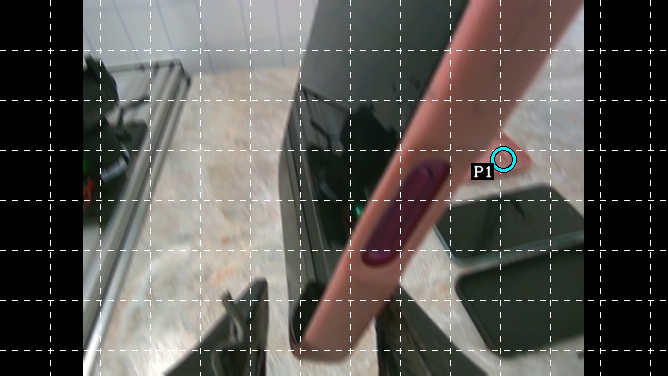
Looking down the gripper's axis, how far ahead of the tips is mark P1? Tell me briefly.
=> The remaining forward travel before the fingers are even with mark P1 is 337 mm.
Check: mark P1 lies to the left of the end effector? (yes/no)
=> No.
